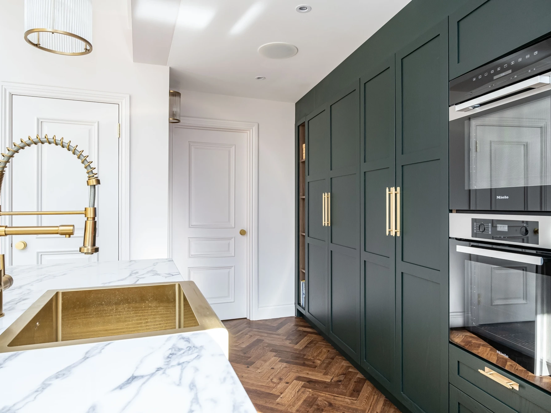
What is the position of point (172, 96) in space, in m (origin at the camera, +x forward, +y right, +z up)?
(3.28, -0.92, 0.98)

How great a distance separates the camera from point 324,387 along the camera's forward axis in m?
2.44

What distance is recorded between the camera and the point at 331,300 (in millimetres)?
3072

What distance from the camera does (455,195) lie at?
5.50 feet

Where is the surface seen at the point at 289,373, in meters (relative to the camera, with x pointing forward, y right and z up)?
(2.65, 0.10, -1.21)

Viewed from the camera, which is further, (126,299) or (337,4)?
(337,4)

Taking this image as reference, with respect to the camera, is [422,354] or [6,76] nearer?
[422,354]

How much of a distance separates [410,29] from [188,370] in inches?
82.0

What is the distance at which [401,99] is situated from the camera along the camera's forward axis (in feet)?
6.81

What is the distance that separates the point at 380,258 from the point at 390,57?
124 cm

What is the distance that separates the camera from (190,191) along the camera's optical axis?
374 centimetres

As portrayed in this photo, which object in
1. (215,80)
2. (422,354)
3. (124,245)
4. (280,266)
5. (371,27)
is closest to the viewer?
(422,354)

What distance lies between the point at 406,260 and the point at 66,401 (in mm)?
1825

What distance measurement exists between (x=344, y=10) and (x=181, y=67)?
1.49 meters

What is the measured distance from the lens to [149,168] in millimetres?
2876

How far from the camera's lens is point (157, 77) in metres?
2.92

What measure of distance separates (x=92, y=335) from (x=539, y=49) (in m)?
1.86

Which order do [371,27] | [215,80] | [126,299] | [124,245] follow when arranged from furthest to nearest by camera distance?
[215,80] > [124,245] > [371,27] > [126,299]

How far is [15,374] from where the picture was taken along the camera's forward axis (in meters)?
0.66

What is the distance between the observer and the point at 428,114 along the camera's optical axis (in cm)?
186

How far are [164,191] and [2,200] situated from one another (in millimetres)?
1069

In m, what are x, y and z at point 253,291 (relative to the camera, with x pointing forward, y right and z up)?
(3.87, -0.23, -0.90)

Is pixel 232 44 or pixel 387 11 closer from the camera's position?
pixel 387 11
